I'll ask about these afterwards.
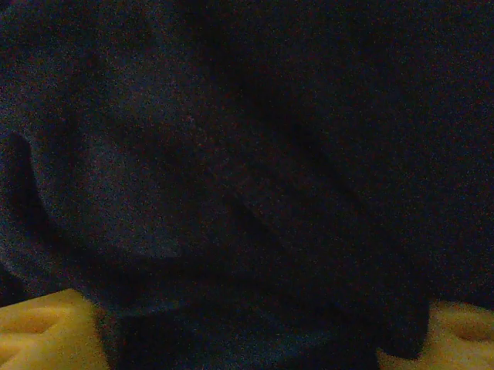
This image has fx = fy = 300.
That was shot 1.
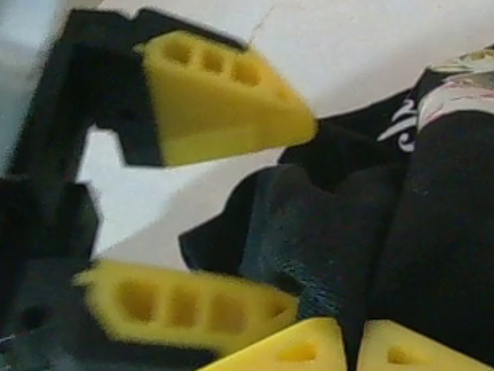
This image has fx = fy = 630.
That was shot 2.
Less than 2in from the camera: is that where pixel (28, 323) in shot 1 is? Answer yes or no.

No.

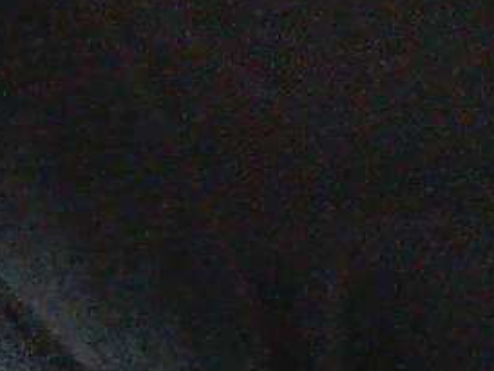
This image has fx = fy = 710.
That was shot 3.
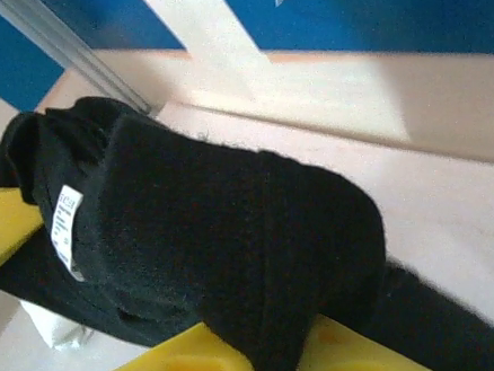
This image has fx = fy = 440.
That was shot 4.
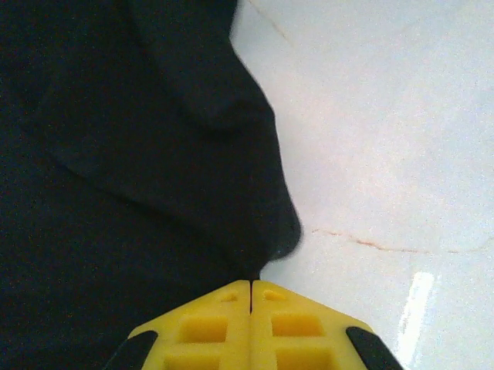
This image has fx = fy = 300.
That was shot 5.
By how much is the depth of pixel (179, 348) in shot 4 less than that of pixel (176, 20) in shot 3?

1.2in.

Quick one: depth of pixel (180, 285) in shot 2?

6.5in.

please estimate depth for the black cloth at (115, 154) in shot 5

6.8in.

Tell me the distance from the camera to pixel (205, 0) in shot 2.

19.6in.

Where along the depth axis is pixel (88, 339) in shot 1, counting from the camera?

2.6in.

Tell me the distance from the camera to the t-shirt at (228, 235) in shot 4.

2.7in.

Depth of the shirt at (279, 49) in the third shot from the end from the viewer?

4.2in.

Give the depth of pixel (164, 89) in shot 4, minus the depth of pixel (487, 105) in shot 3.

23.9in.

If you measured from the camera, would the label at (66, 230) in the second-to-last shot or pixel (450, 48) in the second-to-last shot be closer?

The label at (66, 230) in the second-to-last shot.

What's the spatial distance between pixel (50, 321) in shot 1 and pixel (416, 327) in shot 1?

3.3in.

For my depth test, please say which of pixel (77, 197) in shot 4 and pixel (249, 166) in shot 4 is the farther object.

Pixel (77, 197) in shot 4.

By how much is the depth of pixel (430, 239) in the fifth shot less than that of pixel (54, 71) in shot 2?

1.4in.

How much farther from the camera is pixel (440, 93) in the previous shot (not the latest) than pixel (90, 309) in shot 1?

11.6in.

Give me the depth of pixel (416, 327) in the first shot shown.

2.6in.

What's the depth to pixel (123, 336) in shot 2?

6.1in.

